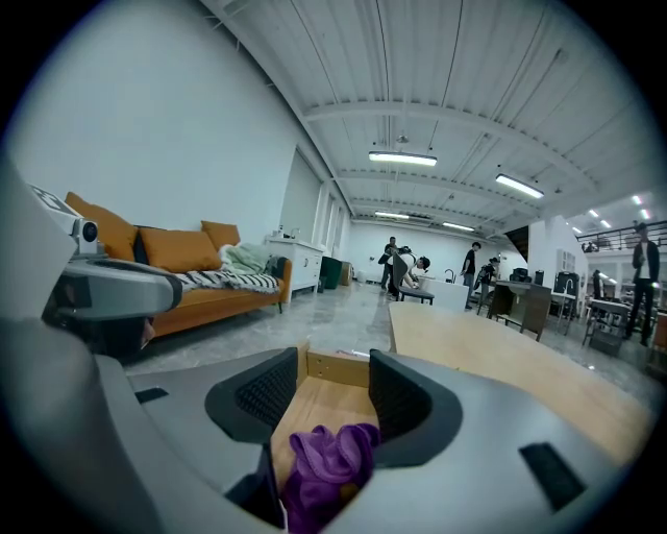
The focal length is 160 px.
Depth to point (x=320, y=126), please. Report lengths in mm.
It's 2115 millimetres away.
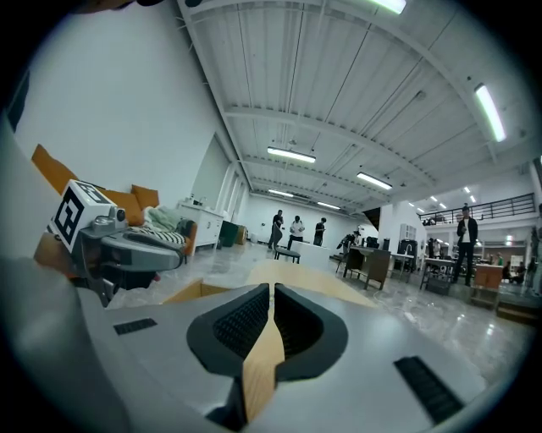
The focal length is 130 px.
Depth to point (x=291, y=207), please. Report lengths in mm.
It's 4760 millimetres away.
